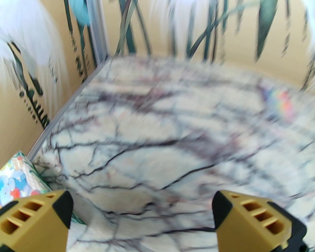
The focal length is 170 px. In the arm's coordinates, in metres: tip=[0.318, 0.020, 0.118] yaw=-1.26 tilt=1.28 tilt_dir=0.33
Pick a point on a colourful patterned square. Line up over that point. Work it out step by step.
Colourful patterned square: pixel (14, 177)
Going straight down, the gripper lands at: (143, 224)
Offset right in the image: about -0.159 m
Offset up in the image: about 0.029 m
Image right, in the arm's axes = (cos(yaw), sin(yaw)) = (cos(-1.26), sin(-1.26)) = (0.306, -0.952)
Image up, in the arm's axes = (-sin(yaw), cos(yaw)) = (0.952, 0.306)
Move = offset right * image right + offset up * image up = -0.159 * (0.306, -0.952) + 0.029 * (0.952, 0.306) = (-0.021, 0.160) m
Goal = tip + move = (0.318, 0.020) + (-0.021, 0.160) = (0.297, 0.180) m
Length of the move = sqrt((-0.021)^2 + 0.160^2) = 0.161 m
Lined up already (within 0.02 m)? 0.161 >= 0.02, so no
